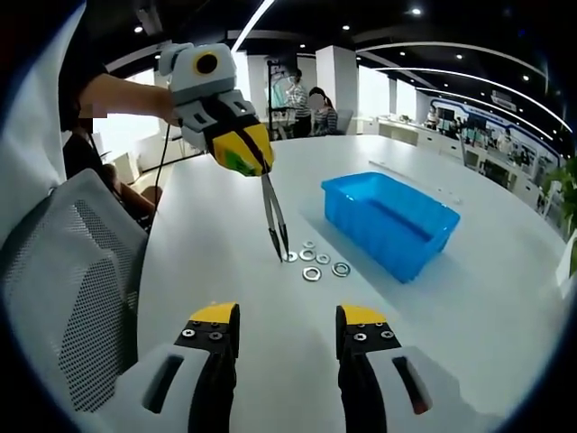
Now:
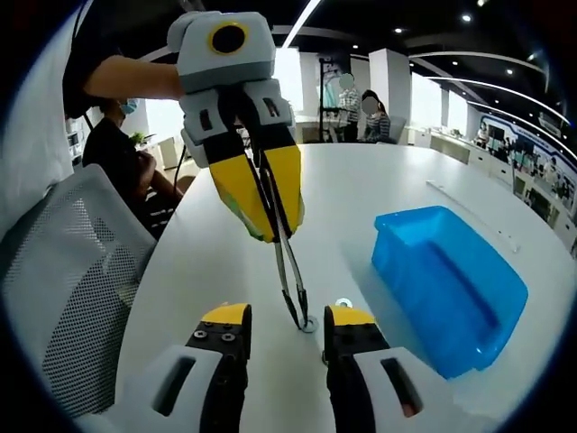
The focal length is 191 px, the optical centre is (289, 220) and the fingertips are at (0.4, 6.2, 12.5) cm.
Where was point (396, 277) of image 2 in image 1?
[343, 219]
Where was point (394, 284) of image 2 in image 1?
[343, 225]
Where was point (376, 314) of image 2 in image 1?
[333, 246]
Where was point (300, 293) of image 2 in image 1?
[282, 227]
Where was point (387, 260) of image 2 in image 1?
[334, 209]
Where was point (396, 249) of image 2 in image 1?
[340, 201]
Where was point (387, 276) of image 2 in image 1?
[336, 221]
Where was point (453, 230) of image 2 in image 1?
[388, 188]
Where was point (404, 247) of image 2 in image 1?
[346, 199]
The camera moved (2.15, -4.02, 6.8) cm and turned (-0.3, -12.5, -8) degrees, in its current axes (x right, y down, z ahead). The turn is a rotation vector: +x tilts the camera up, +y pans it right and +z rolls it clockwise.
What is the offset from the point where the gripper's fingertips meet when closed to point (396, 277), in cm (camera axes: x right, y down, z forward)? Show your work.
Match in image 1: (343, 219)
Lens distortion: too large to triangulate
Depth by eye ≈ 14.5 cm
Right of the camera ≈ 9.4 cm
Down from the camera ≈ 5.0 cm
Offset = (right, down, depth) - fingertips = (9.4, 5.0, 14.5) - (0.4, 6.2, 12.5) = (9.0, -1.2, 2.0) cm
Between the fingers? no
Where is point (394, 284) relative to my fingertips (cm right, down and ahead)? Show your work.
Match in image 1: (343, 225)
Lens distortion: too large to triangulate
Depth by eye ≈ 14.9 cm
Right of the camera ≈ 9.6 cm
Down from the camera ≈ 5.9 cm
Offset = (right, down, depth) - fingertips = (9.6, 5.9, 14.9) - (0.4, 6.2, 12.5) = (9.2, -0.3, 2.4) cm
Between the fingers? no
